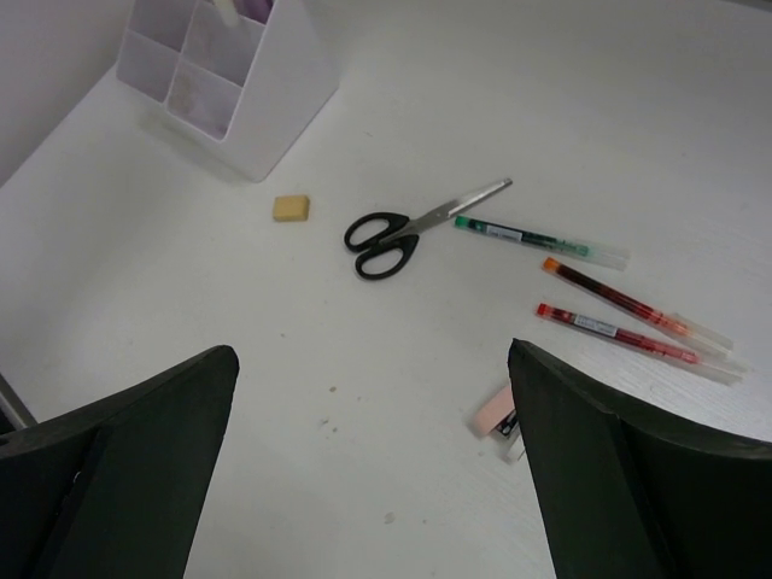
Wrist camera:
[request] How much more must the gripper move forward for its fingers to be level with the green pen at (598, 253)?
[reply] Around 183 millimetres
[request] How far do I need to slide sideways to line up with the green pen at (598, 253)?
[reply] Right: 173 millimetres
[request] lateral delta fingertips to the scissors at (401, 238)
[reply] Right: 18 millimetres
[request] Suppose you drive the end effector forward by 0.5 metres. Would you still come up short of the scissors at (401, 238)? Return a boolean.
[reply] False
